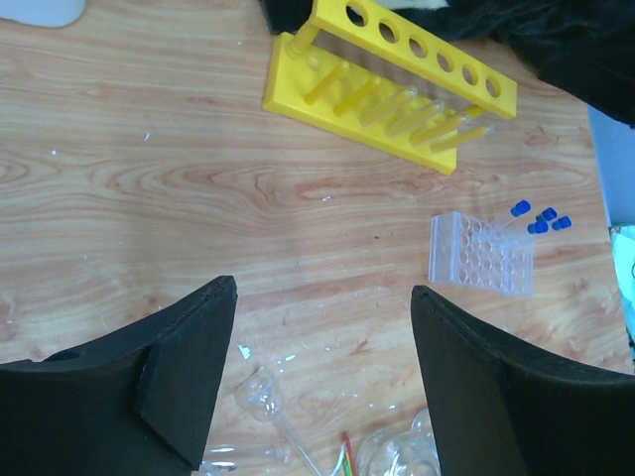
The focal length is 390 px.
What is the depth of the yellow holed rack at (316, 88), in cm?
37.8
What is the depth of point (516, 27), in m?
0.434
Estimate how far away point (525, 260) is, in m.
0.461
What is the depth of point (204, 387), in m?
0.114
